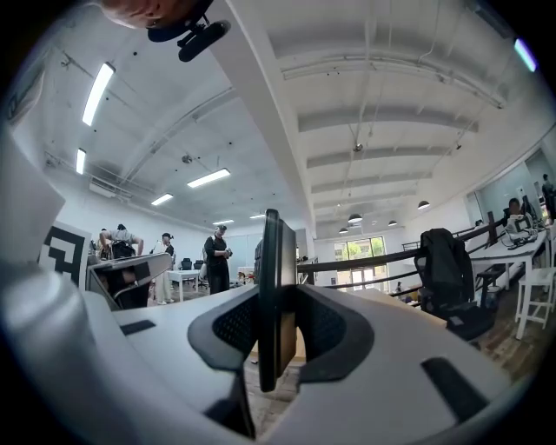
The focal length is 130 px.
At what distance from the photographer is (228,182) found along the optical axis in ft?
15.201

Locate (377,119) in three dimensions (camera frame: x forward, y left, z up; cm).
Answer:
(205.3, -213.2, 221.6)

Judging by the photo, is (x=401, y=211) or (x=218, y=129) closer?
(x=218, y=129)

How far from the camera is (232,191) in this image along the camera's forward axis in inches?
209.22

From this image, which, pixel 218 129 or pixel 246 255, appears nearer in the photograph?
pixel 218 129

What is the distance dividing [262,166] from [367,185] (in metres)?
4.224

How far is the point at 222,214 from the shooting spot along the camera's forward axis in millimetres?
7618

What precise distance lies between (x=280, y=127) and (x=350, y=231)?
8018mm

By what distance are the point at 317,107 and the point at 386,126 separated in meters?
1.955

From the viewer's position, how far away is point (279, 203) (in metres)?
6.814

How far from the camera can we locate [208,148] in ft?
9.556

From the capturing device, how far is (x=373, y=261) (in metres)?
1.220

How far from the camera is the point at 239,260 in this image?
7.138 meters

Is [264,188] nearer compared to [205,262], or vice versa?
[205,262]

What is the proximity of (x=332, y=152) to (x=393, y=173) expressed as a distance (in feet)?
10.479

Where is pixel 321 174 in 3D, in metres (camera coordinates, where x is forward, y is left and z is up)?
(4.496, -1.507, 1.675)

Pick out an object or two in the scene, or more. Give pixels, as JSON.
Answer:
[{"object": "calculator", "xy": [268, 261]}]

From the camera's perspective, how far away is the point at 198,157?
3.161 meters
